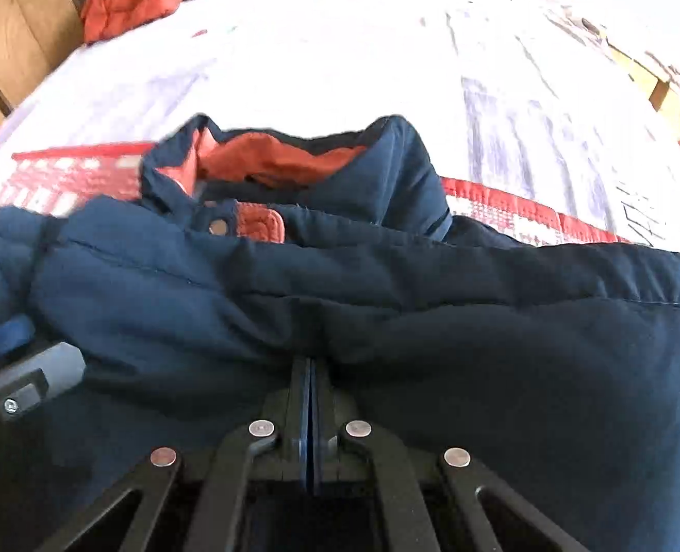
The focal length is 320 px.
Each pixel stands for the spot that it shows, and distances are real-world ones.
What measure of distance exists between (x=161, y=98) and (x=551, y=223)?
1.654 feet

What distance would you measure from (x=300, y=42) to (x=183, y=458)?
1.789 ft

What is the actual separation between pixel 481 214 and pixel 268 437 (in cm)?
22.7

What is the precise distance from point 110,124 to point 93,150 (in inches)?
2.32

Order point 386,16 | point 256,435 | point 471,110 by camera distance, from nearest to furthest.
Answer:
point 256,435 → point 471,110 → point 386,16

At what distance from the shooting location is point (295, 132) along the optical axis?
0.939ft

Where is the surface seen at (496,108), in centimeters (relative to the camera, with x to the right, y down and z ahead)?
(19.3, -20.1, 31.0)

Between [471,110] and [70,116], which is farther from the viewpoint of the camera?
[70,116]

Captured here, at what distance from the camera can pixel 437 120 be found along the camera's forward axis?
0.29 m

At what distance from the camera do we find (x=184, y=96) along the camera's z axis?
343mm

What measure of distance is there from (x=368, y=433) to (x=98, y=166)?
1.335 feet

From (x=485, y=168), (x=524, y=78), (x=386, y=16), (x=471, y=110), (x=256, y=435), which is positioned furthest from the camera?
(x=386, y=16)

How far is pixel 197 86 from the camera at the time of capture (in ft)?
1.16

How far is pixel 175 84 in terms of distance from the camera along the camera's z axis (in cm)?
36.8

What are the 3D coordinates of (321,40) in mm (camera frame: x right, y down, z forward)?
(-21, -378, 404)

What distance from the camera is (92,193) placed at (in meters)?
0.26

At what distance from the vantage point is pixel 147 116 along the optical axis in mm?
329

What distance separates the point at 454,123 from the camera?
29.2 centimetres

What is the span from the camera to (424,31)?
43.1cm

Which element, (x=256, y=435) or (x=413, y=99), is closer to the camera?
(x=256, y=435)

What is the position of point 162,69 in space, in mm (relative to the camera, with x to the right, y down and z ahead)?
(-306, -373, 408)

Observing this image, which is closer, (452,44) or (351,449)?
(351,449)

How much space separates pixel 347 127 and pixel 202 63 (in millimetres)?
322
